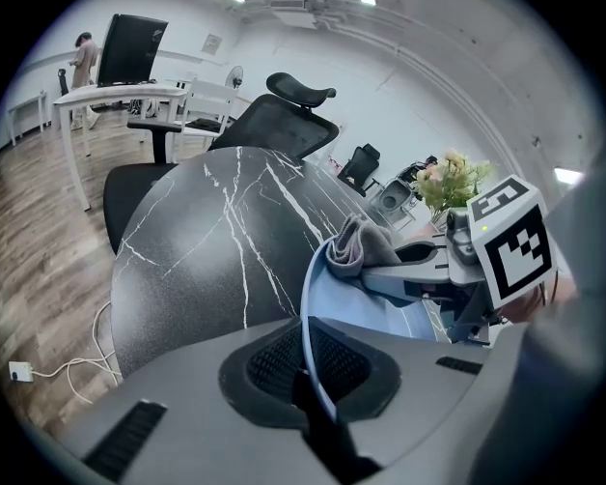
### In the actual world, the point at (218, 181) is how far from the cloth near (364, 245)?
20.8cm.

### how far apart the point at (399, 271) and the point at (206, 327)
17.2cm.

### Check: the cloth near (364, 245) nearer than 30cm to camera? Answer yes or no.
Yes.

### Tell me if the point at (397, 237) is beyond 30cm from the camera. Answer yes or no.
Yes.

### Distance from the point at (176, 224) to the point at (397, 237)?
62.4cm.

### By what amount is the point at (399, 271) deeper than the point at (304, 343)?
3.2cm.

